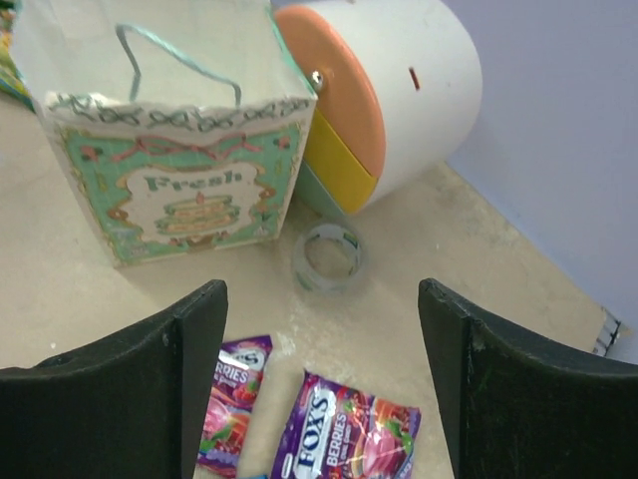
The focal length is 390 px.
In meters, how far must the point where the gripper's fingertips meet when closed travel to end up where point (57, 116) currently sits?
0.25

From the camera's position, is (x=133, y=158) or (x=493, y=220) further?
(x=493, y=220)

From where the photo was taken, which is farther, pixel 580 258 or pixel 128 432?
pixel 580 258

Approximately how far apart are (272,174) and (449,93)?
0.679 feet

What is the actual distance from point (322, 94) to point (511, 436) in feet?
1.25

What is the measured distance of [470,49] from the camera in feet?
1.40

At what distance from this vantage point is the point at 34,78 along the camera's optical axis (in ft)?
0.85

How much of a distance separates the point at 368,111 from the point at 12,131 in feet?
1.54

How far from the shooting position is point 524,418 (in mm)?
73

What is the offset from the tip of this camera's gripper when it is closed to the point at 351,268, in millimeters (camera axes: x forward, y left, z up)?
(401, -37, -18)

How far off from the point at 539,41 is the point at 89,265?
0.62m

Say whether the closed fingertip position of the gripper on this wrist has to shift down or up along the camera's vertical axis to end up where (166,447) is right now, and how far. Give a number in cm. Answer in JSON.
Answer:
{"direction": "down", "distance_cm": 3.4}

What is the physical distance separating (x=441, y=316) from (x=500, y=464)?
47mm

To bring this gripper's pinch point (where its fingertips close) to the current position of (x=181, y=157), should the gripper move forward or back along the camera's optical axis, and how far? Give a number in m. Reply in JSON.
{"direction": "forward", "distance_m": 0.170}

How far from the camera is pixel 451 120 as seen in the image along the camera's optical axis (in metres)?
0.44

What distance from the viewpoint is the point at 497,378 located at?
0.08 metres

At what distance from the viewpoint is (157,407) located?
0.09m

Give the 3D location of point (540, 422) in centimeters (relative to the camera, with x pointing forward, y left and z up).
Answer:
(6.7, -3.7, -3.1)

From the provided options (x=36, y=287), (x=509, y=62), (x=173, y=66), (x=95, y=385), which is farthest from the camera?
(x=509, y=62)

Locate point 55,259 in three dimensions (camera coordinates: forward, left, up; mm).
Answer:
(458, 320, -18)

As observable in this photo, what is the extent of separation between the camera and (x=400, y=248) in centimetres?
58.9

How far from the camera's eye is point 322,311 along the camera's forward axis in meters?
0.52

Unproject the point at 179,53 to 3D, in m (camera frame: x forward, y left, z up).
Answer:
(0.375, 0.141, 0.185)

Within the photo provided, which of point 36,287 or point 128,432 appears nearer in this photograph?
point 128,432

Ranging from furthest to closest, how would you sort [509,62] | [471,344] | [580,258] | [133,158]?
[580,258]
[509,62]
[133,158]
[471,344]

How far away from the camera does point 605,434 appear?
5.6 cm

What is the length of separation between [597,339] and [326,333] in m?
0.46
